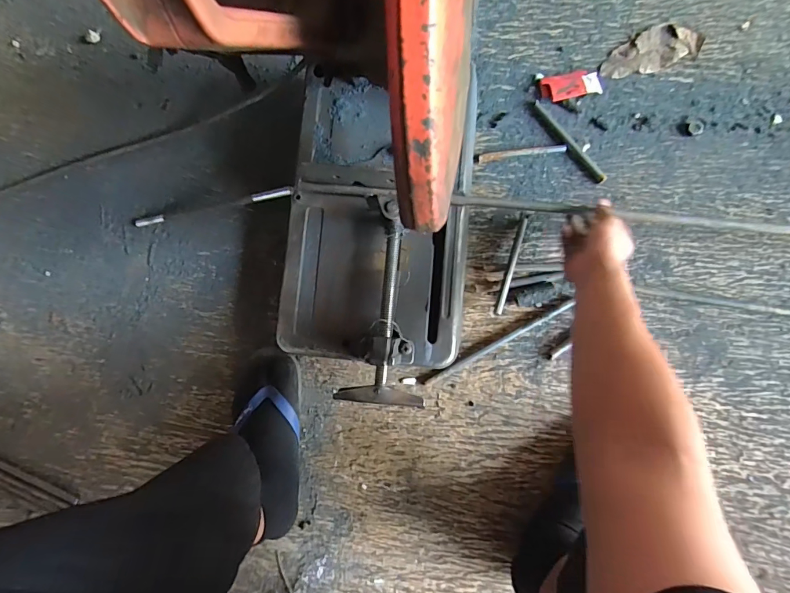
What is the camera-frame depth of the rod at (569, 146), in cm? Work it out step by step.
Opposite edges: (531, 103), (602, 183)
Physical span parallel to the image plane ≈ 16.2 cm
Apparent span = sqrt((602 - 531)^2 + (183 - 103)^2) = 107 px
Focal length ≈ 410 px
Depth = focal length * physical span / apparent span = 410 * 16.2 / 107 = 62.1 cm
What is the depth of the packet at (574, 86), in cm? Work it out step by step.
Opposite edges: (539, 91), (599, 80)
Physical span parallel to the image plane ≈ 9.3 cm
Apparent span = sqrt((599 - 539)^2 + (91 - 80)^2) = 61 px
Depth = focal length * physical span / apparent span = 410 * 9.3 / 61 = 62.5 cm
